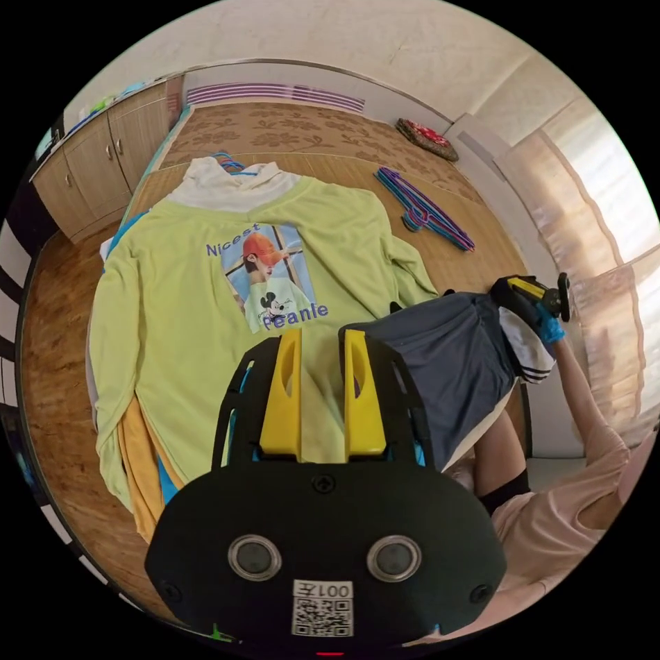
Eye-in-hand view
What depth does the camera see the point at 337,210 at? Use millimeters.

About 324 millimeters from the camera.

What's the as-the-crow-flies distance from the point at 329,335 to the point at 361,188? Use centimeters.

The distance is about 55.9 centimeters.

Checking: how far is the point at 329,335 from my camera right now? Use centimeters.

About 29.7 centimeters.

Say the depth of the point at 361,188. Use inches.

The depth is 21.8 inches.

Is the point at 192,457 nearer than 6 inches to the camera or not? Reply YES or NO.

NO

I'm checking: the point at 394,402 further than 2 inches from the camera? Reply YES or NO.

YES

